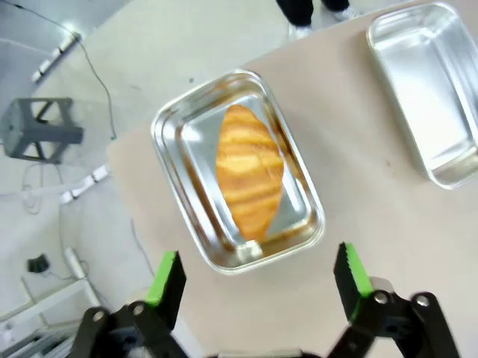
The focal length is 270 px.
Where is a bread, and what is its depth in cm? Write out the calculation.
Location: (248, 177)
Endpoints: (241, 235), (256, 116)
Size in pixels = √((256 − 241)² + (235 − 116)²) = 120 px
Actual size ≈ 12.4 cm
Distance from the camera = focal length × actual size / size in pixels = 270 × 12.4 / 120 = 27.9 cm
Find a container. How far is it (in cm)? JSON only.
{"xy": [174, 121], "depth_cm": 28.4}
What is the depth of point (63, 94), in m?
1.43
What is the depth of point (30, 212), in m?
1.56
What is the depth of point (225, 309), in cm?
33.1
